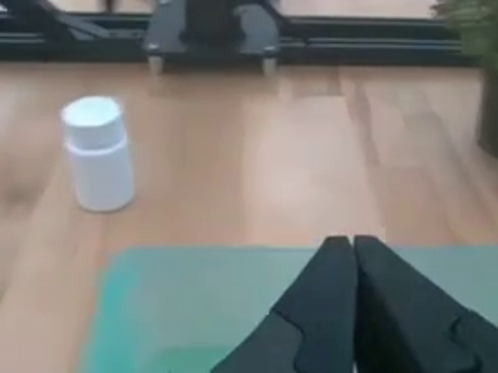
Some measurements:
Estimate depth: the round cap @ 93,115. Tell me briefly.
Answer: Looks like 37.0 cm.
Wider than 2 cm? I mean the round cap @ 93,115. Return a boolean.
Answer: True
